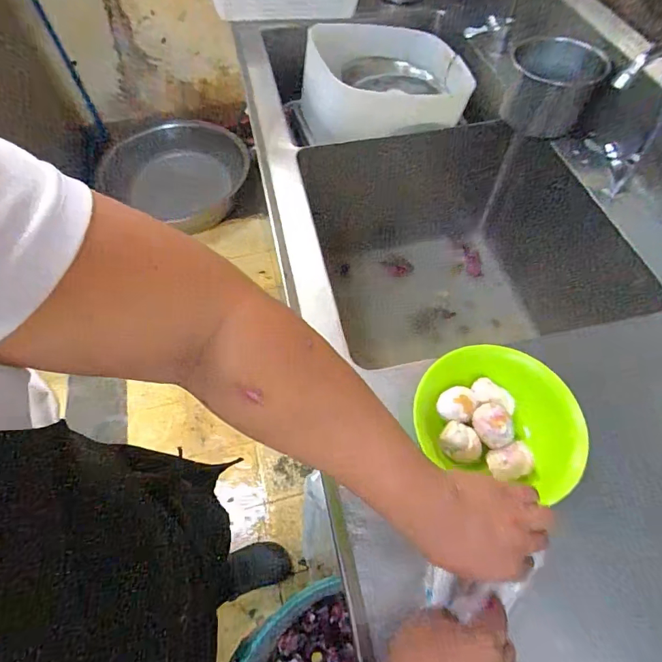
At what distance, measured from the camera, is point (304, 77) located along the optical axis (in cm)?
105.5

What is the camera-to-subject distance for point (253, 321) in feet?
0.876

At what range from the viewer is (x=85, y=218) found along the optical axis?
8.02 inches

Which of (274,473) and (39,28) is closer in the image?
(274,473)

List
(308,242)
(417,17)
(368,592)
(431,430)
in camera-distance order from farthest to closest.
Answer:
1. (417,17)
2. (308,242)
3. (431,430)
4. (368,592)

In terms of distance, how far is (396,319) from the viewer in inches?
44.32

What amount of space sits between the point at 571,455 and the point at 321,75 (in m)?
1.014

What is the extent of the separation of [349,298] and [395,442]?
2.704ft

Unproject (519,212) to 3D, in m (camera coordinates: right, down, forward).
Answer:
(0.434, -0.274, 0.966)

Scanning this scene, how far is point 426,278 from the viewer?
1.095m

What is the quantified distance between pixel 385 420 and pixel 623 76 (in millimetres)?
579

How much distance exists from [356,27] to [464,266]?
665mm

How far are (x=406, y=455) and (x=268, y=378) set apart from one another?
143 mm

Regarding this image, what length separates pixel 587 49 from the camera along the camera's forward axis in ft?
2.626

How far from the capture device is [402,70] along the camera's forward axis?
110.8 centimetres

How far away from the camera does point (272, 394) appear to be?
283 mm

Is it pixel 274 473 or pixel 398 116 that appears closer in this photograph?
pixel 398 116

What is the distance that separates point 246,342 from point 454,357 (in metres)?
0.331

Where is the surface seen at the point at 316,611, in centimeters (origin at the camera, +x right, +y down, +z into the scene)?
(-3.1, 59.7, 89.1)

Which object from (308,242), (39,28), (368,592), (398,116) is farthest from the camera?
(39,28)

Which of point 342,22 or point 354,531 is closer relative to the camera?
point 354,531

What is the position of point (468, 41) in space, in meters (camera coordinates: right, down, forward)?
(0.344, -0.725, 1.052)

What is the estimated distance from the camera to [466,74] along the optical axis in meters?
1.070
